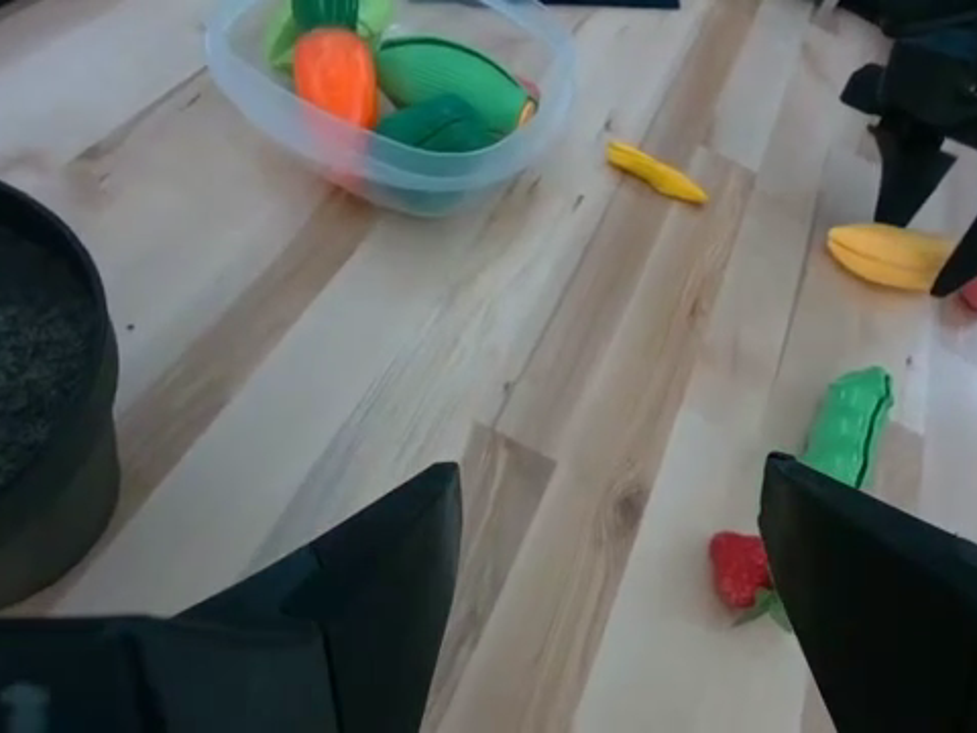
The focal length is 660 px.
Question: If the arm adds an item to the right end of the row formed by the orange carrot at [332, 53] and the banana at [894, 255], which one does it go next to, the banana or the orange carrot?
Options: the banana | the orange carrot
Answer: the banana

Question: If the arm swaps the places of the orange carrot and the banana, which way does the orange carrot travel in the image, right or left?
Options: left | right
Answer: right

